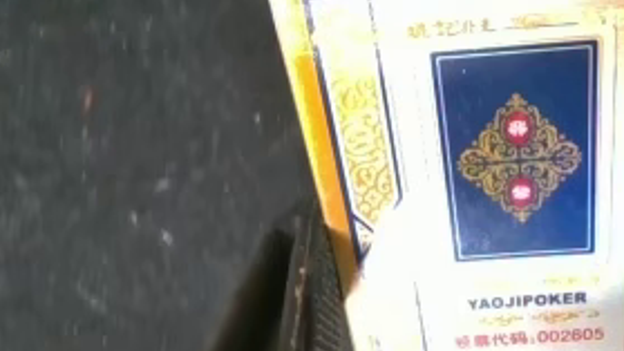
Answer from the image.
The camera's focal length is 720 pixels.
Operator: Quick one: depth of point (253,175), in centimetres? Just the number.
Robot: 12.8
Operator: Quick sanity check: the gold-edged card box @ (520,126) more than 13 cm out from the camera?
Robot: No.
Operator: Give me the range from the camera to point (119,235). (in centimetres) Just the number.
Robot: 13.9
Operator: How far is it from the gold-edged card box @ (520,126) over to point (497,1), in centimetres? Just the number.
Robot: 1.8
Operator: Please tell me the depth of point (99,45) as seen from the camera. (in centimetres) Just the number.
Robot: 12.2
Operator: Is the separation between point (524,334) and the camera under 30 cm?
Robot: Yes.
